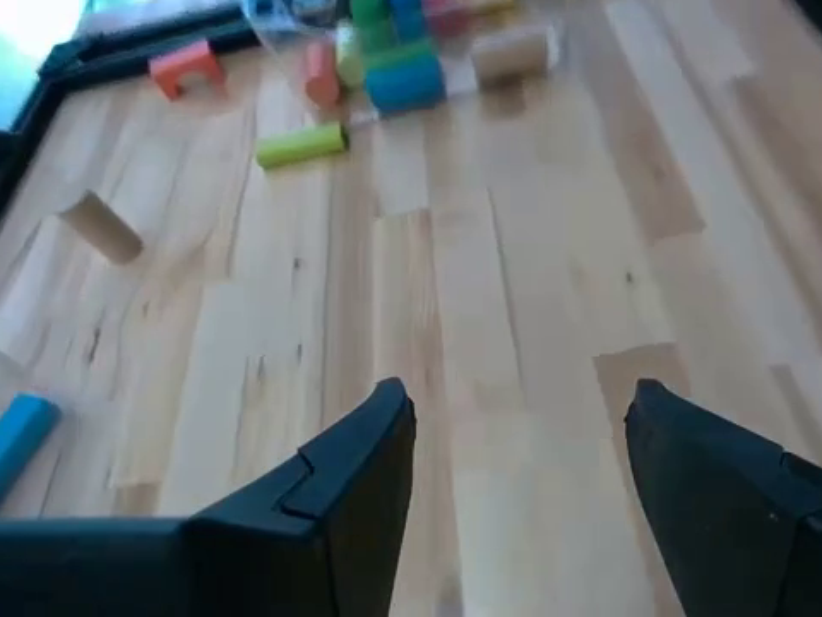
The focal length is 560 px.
Query: Which vertical edge of the frame is not the closest one to the tan cylinder at pixel 91,216, left or right? Return JSON.
Result: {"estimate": "right"}
Query: Say someone nudges the tan cylinder at pixel 91,216 straight toward the middle of the picture. Would it slide right or left? Return JSON.
Result: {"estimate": "right"}
